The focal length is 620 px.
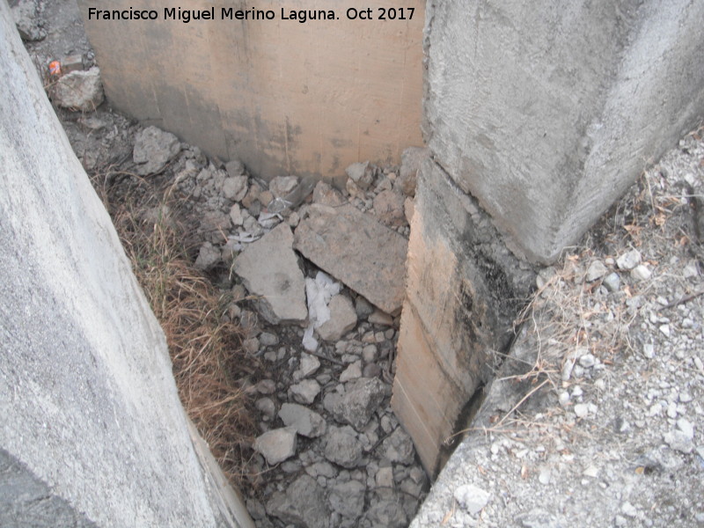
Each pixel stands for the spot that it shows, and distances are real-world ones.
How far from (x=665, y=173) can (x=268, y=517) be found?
232 cm

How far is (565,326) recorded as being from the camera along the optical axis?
1760 mm

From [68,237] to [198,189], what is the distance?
2.97 m

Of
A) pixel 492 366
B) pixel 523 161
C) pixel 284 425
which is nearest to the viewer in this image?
pixel 523 161

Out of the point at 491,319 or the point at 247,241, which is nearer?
the point at 491,319

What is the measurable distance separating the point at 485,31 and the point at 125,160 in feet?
10.3

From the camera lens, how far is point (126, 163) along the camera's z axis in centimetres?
418

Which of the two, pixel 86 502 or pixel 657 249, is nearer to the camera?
pixel 86 502

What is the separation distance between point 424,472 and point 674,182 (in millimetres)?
1972

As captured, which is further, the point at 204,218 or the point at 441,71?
the point at 204,218

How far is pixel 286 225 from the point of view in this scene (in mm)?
3875

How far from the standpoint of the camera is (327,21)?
10.9 ft

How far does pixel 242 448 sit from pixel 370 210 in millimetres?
1594

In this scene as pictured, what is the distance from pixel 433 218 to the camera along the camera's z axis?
2.33 meters

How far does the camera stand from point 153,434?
54.1 inches

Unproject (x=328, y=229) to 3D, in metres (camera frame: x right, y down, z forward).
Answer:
(-0.14, -0.21, 3.78)

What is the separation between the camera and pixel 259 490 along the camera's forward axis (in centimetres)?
307

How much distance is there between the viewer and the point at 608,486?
1501 mm

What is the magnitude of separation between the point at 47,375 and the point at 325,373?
2.65m

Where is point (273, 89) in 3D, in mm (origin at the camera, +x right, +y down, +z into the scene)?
(-476, -1056, 3738)

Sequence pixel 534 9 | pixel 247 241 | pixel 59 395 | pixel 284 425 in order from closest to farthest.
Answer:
pixel 59 395 < pixel 534 9 < pixel 284 425 < pixel 247 241

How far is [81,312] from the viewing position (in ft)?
3.65

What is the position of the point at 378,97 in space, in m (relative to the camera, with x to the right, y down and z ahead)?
(0.15, -0.96, 3.54)
